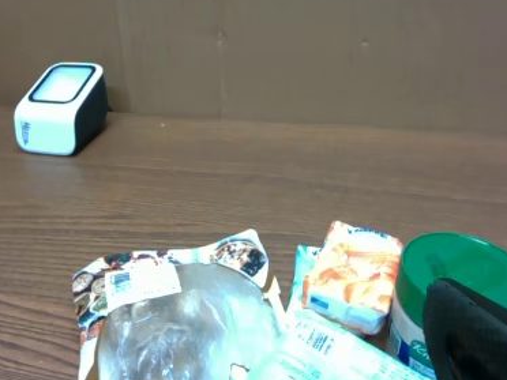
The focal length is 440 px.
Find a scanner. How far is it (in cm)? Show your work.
Pixel: (60, 109)
Opposite edges: (15, 109), (109, 109)
Apparent span = 109 - 15 = 94 px
Actual span ≈ 12.5 cm
Depth = focal length × actual span / apparent span = 440 × 12.5 / 94 = 58.5 cm
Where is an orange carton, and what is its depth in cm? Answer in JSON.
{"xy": [353, 275], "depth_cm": 28.6}
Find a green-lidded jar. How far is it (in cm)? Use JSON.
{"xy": [483, 259], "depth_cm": 24.5}
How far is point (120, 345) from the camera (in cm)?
26.0
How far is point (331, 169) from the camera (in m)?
0.511
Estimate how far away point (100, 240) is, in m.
0.412
